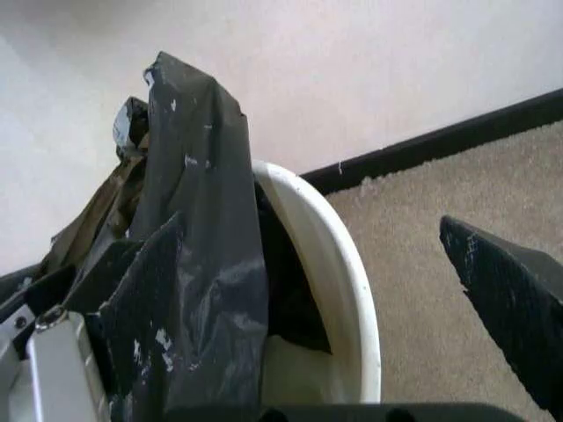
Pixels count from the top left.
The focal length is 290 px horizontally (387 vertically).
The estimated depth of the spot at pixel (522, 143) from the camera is 0.490 m.
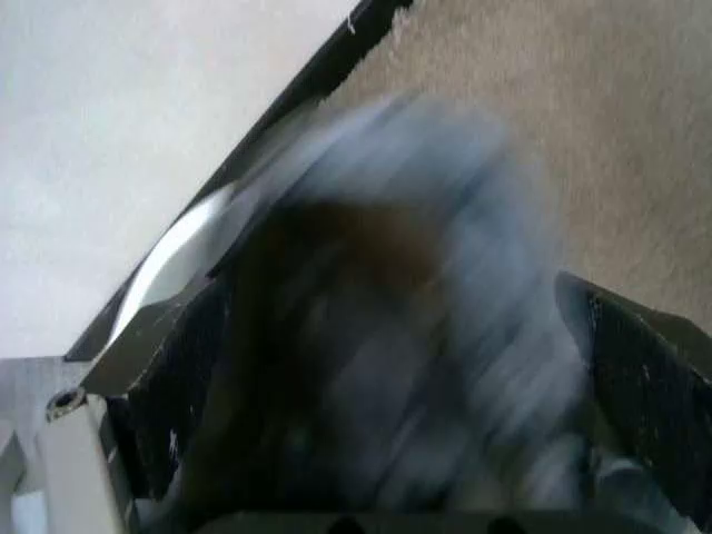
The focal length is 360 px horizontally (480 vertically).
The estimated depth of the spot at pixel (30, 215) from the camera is 0.472 m.
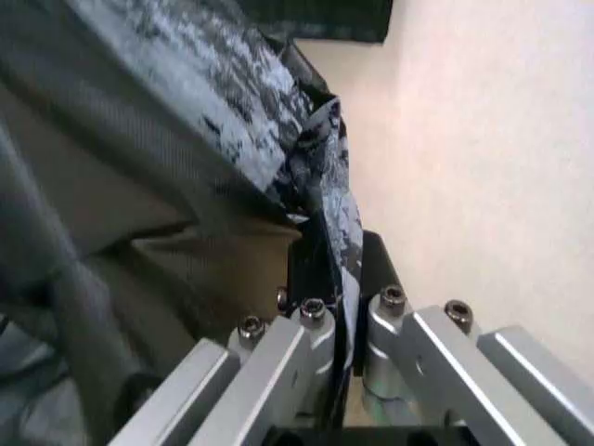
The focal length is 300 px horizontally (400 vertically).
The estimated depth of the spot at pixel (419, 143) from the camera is 0.309 m.
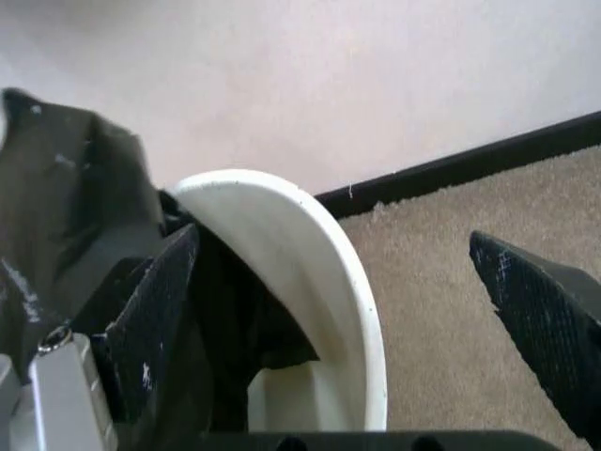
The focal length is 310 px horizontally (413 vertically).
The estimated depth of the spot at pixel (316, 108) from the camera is 0.430 m.
